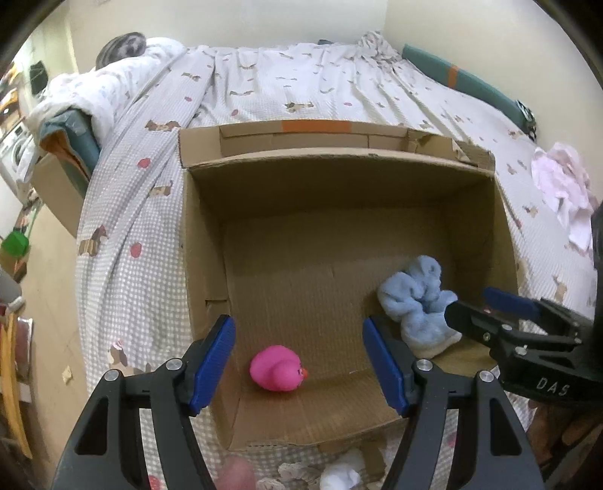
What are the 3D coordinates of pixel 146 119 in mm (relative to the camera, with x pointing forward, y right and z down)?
(350, -326, -292)

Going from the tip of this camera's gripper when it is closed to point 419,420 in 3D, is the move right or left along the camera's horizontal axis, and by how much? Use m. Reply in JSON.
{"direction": "right", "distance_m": 0.034}

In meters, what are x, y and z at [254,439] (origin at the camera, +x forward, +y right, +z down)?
(0.113, -0.028, 0.118)

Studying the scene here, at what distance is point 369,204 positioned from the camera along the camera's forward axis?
237 millimetres

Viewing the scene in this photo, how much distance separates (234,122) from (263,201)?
0.380 metres

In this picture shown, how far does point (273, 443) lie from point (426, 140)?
38.0 cm

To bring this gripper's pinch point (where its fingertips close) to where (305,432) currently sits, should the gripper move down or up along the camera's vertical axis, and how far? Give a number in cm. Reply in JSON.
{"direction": "down", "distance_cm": 8.2}

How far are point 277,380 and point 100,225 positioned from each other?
0.341m

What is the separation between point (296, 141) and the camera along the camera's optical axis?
0.947 ft

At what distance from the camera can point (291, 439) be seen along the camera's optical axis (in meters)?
0.114

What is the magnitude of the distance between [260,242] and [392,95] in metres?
0.718

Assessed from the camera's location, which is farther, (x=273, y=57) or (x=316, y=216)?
(x=273, y=57)

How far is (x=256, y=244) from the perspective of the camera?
0.226 m

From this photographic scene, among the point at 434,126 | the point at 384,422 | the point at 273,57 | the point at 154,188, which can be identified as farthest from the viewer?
the point at 273,57

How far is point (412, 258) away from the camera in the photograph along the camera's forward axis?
0.243 m

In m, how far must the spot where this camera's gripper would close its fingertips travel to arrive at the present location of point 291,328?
0.090

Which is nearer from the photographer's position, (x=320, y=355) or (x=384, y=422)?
(x=384, y=422)

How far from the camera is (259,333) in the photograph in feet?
0.688

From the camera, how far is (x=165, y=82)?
1.408 ft

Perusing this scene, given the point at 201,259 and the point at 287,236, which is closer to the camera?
the point at 201,259

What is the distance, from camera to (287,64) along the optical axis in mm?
691

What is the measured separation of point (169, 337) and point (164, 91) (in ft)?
1.936

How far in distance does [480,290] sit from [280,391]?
242mm

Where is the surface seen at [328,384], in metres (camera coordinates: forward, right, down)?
(0.198, 0.028, 0.123)

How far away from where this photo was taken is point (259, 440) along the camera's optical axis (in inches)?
4.42

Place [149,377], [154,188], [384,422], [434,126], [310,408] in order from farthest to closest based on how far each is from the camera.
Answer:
1. [434,126]
2. [154,188]
3. [310,408]
4. [384,422]
5. [149,377]

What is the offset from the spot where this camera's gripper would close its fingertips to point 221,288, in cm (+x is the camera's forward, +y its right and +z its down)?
(6.1, -6.6, -0.8)
